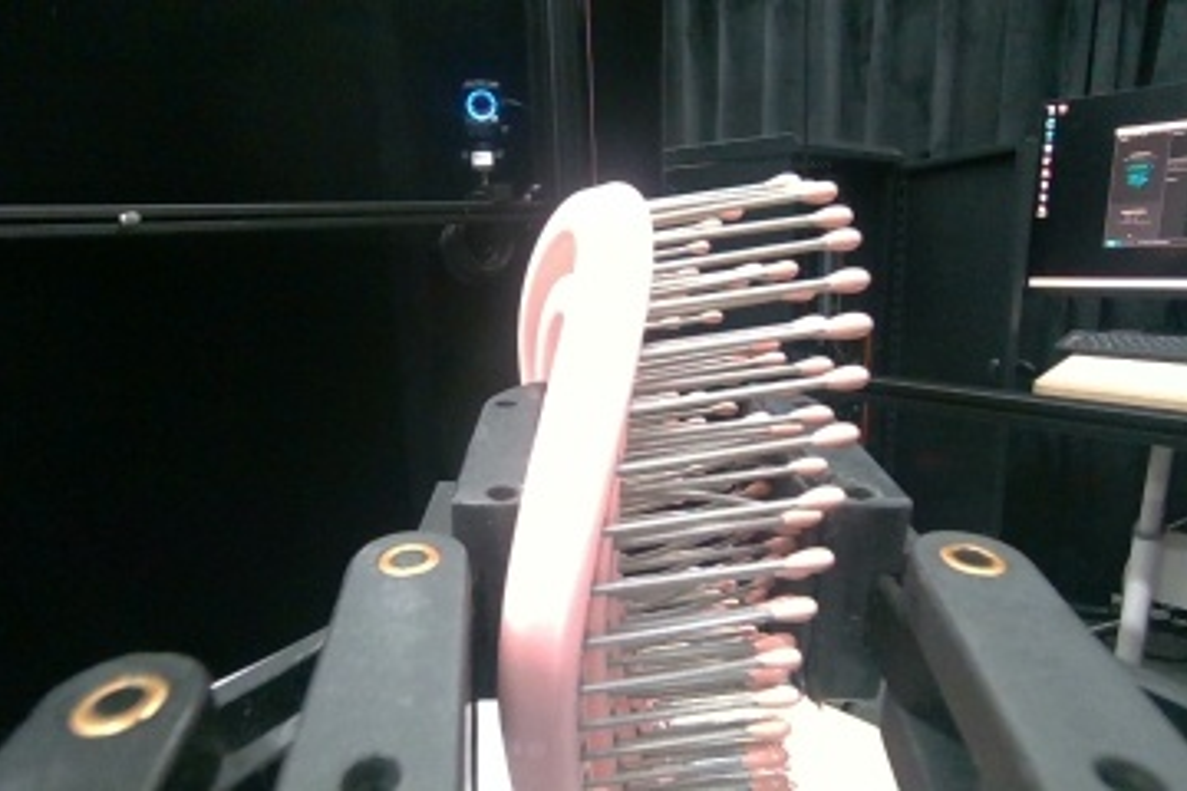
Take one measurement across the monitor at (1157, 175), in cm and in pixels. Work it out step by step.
Physical size ≈ 34.5 cm
Edges: (1157, 87), (1157, 291)
Apparent size = 291 − 87 = 204 px
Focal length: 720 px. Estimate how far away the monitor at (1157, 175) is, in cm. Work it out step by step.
Depth = focal length × physical size / apparent size = 720 × 34.5 / 204 = 121.8 cm
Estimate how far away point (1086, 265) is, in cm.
131.4
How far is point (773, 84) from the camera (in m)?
2.00
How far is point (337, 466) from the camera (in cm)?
128.5
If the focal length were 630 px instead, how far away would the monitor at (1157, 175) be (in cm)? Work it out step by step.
Depth = focal length × physical size / apparent size = 630 × 34.5 / 204 = 106.5 cm
